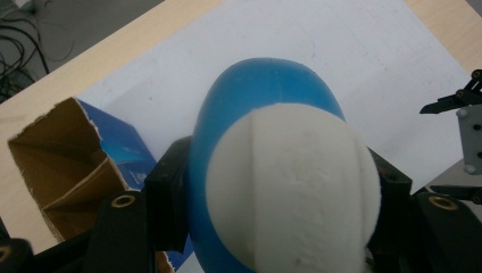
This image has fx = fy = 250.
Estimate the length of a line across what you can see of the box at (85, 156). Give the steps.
Physical size ≈ 17.1 cm
Edge pixels: (32, 196), (130, 125)
Size in the image = sqrt((130 - 32)^2 + (196 - 125)^2) = 121 px
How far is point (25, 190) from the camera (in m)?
0.475
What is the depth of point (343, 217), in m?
0.053
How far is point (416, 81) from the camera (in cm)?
45.2
